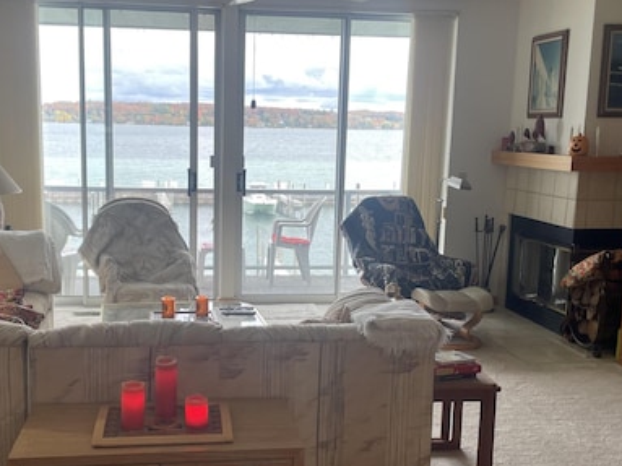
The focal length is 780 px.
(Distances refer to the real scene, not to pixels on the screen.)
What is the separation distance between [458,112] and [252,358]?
4169mm

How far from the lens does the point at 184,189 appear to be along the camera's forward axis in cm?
614

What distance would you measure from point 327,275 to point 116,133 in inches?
81.4

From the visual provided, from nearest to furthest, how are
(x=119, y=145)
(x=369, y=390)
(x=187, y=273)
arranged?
1. (x=369, y=390)
2. (x=187, y=273)
3. (x=119, y=145)

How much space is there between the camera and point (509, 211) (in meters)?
6.49

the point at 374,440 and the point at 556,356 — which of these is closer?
the point at 374,440

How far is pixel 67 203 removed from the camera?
6.00m

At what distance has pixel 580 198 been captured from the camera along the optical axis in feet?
17.7

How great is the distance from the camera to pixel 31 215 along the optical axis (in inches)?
230

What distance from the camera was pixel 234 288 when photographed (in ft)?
20.7

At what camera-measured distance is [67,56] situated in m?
5.82

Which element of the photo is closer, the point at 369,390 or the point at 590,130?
the point at 369,390

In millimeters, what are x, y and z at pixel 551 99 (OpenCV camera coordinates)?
(1771, -982, 5900)

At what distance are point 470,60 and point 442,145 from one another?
0.70 metres

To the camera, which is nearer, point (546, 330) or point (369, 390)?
point (369, 390)

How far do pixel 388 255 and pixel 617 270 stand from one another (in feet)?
5.02

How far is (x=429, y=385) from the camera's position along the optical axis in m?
2.89

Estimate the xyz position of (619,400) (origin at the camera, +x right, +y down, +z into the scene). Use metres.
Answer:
(1.68, 0.92, 4.33)

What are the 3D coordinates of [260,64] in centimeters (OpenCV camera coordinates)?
(-40, -132, 614)

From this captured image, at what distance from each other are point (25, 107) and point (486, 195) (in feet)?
12.2

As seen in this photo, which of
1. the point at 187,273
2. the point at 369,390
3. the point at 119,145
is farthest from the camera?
the point at 119,145

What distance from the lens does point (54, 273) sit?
15.4 ft

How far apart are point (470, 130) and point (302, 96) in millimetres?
1399
